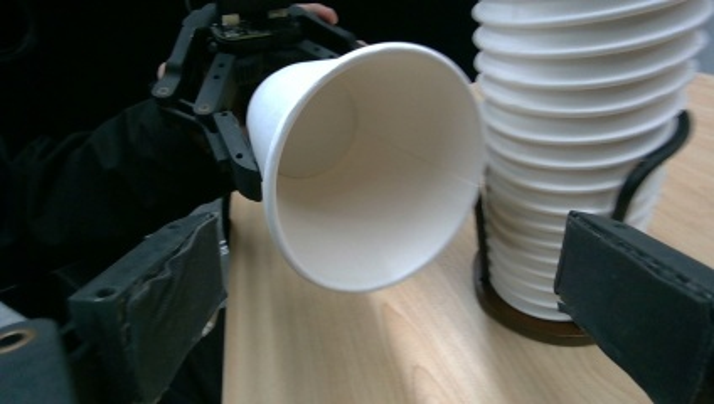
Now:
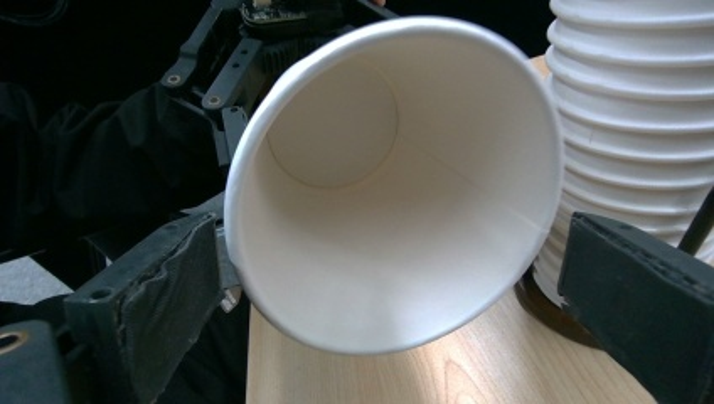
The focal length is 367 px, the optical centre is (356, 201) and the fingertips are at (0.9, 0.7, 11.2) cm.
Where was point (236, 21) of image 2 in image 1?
[207, 39]
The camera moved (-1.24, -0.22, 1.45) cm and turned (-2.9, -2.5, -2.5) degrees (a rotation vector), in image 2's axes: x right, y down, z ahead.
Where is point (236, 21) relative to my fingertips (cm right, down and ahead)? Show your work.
Match in image 1: (207, 39)
Lens distortion: small
With the camera's turn undone = (207, 39) rotated by (2.9, 2.5, 2.5) degrees = (230, 13)
Parallax in y = 13 - 21 = -8 px, too small to triangulate
Depth ≈ 17.3 cm
Right of the camera = (x - centre x) × depth / focal length = (236 - 356) × 17.3 / 367 = -5.7 cm
Down from the camera = (y - centre y) × depth / focal length = (21 - 201) × 17.3 / 367 = -8.5 cm
Offset = (right, down, depth) - fingertips = (-5.7, -8.5, 17.3) - (0.9, 0.7, 11.2) = (-6.6, -9.2, 6.1) cm
Would the fingertips close on that exact spot? no
